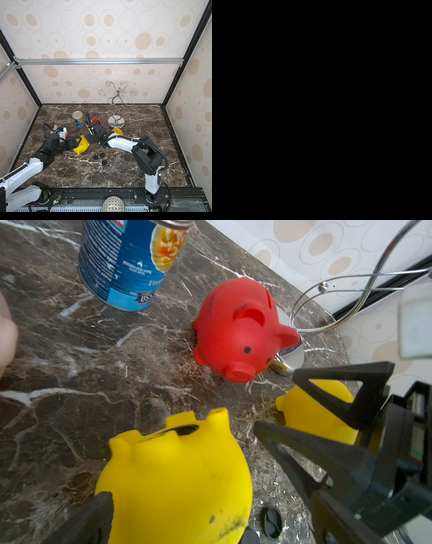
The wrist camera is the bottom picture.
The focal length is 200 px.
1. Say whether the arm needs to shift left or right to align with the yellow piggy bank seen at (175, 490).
Left.
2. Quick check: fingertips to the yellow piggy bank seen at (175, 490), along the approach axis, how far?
About 16 millimeters.
